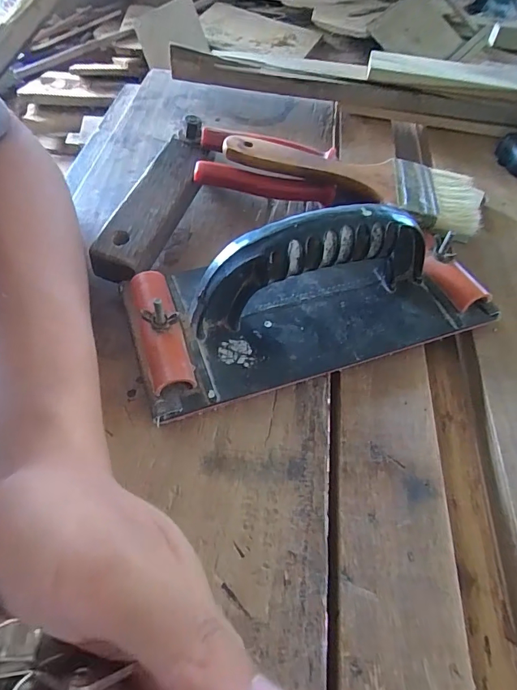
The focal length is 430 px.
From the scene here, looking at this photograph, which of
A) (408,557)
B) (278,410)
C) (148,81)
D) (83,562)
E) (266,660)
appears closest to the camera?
(83,562)

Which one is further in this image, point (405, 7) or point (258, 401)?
point (405, 7)

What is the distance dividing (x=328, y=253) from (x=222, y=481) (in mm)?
130

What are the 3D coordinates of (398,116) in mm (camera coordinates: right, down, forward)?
(141, -229, 435)

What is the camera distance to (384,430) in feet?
0.773

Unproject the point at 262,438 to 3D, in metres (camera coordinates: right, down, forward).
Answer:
(0.002, 0.050, 0.229)

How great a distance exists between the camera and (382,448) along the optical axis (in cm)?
23.0

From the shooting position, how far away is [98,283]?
285 millimetres

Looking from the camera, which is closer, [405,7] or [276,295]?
[276,295]

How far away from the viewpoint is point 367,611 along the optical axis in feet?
0.609

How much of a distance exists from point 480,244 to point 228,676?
332 millimetres

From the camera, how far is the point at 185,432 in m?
0.228

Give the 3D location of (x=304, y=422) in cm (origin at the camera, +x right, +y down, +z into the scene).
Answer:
(2.5, 4.2, 23.6)

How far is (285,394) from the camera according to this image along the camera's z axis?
0.806ft

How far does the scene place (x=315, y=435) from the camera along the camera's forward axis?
0.231 metres

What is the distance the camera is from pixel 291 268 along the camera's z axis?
23.3cm

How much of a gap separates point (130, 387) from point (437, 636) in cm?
18.6

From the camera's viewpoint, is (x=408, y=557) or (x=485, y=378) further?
(x=485, y=378)

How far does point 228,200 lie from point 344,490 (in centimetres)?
23.4

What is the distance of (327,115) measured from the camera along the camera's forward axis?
443mm

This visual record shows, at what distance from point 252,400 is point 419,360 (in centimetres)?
10.7

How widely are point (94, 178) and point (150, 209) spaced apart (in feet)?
0.327

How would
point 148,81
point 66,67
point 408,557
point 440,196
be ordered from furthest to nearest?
point 66,67 → point 148,81 → point 440,196 → point 408,557
